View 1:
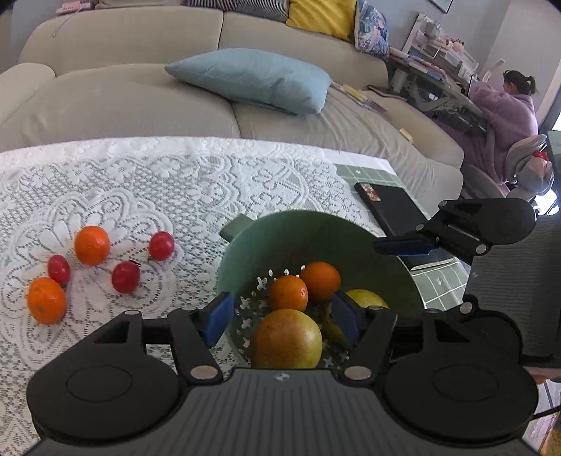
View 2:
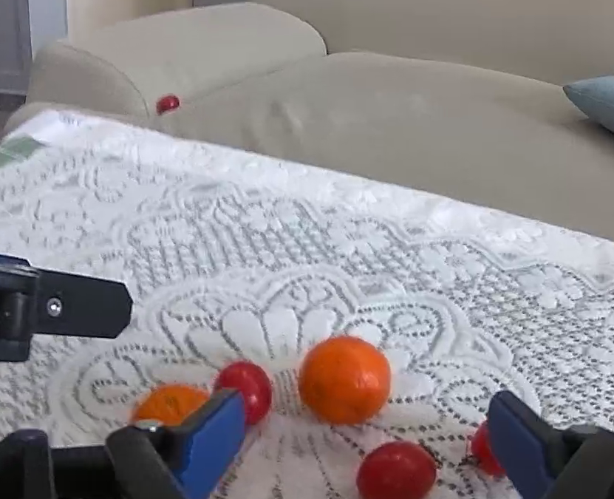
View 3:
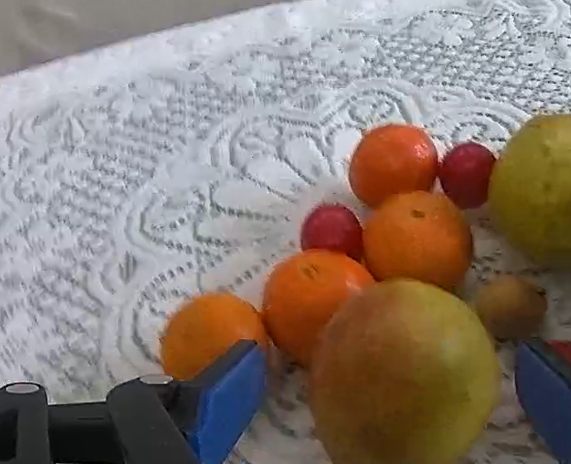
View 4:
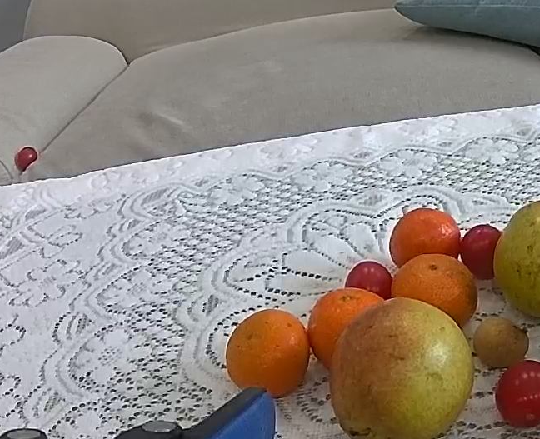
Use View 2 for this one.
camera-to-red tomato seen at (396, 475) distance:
21cm.
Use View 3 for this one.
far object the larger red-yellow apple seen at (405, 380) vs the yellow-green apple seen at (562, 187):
The yellow-green apple.
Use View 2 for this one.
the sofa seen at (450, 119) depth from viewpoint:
68cm.
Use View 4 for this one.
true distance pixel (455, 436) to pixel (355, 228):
20cm.
